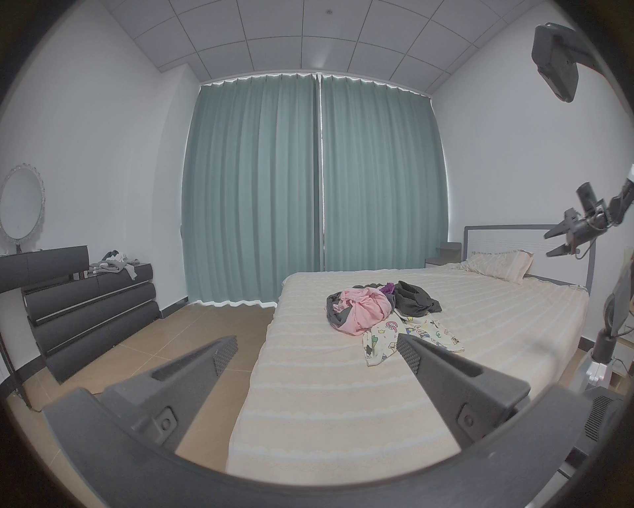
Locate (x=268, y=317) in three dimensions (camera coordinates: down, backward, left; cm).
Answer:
(60.6, -156.2, 46.2)

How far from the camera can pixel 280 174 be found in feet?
5.485

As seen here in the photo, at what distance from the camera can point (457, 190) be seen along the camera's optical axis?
1.678 metres

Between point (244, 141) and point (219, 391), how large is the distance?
2194mm

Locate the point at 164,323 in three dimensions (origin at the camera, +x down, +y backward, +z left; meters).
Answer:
(0.650, -1.213, 1.437)

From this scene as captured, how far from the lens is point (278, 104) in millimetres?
1569

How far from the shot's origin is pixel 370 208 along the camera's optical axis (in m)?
1.791

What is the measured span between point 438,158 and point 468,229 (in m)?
1.025

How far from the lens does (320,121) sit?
1620 mm

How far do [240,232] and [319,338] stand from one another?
153.1 centimetres

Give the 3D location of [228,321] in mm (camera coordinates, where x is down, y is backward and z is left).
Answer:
(623, -1419, 822)

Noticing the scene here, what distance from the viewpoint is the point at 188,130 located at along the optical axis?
4.807 ft

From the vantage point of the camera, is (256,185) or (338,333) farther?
(256,185)

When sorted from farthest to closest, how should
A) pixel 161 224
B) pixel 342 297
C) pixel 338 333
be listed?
pixel 161 224 → pixel 342 297 → pixel 338 333

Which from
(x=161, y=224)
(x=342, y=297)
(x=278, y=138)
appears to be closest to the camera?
(x=342, y=297)

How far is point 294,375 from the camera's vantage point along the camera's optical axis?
0.348 m

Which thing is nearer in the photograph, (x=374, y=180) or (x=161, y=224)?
(x=161, y=224)

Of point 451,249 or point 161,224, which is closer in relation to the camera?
point 161,224

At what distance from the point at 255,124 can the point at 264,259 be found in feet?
5.006

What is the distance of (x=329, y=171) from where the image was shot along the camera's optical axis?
1704 mm

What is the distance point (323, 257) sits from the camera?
1.766 metres

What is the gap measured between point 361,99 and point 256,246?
7.302ft

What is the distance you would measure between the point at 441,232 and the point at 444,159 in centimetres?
100.3
